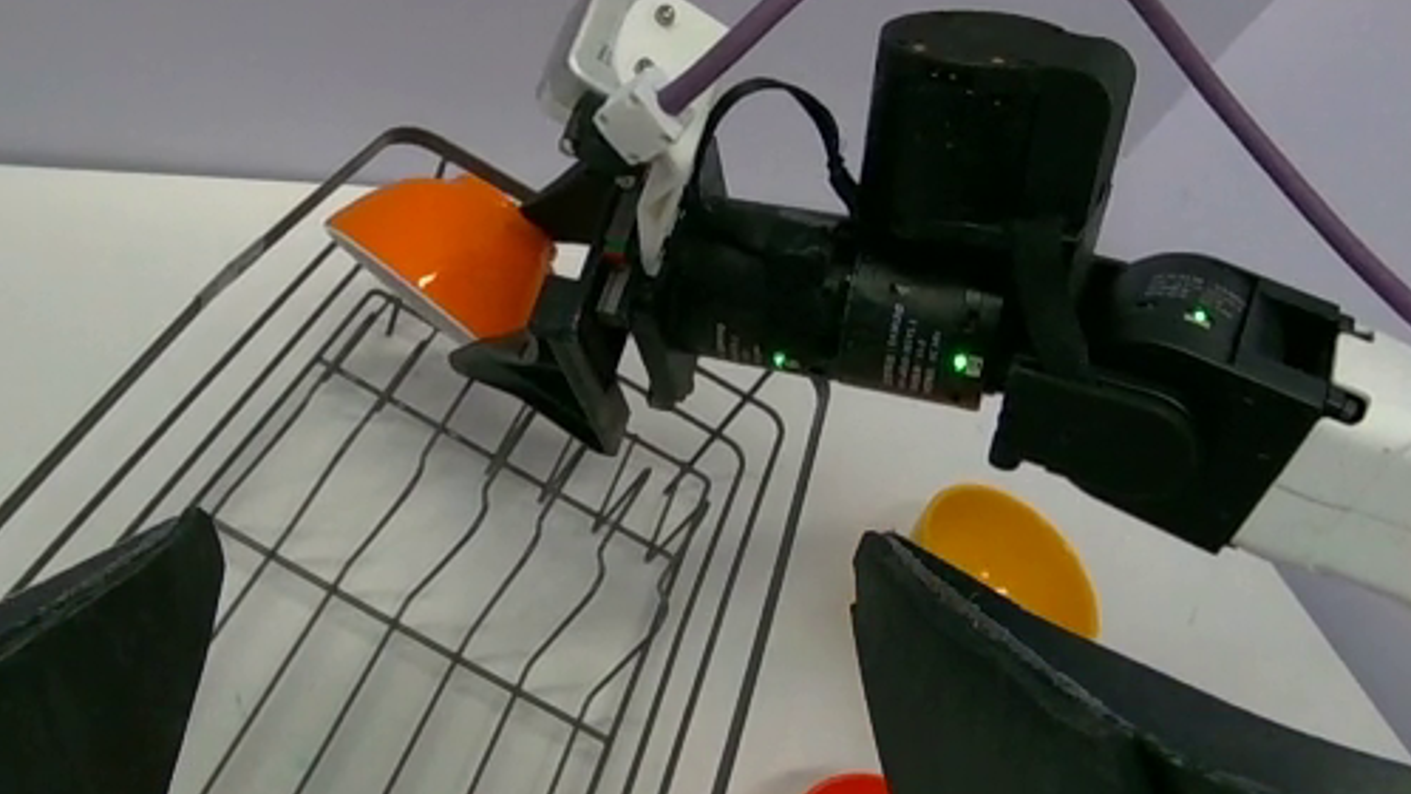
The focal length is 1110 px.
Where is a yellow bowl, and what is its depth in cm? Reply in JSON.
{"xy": [993, 537], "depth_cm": 64.0}
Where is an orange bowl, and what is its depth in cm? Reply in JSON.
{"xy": [446, 242], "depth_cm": 43.9}
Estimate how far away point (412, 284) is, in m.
0.429
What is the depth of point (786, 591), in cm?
60.3
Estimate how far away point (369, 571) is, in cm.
51.1
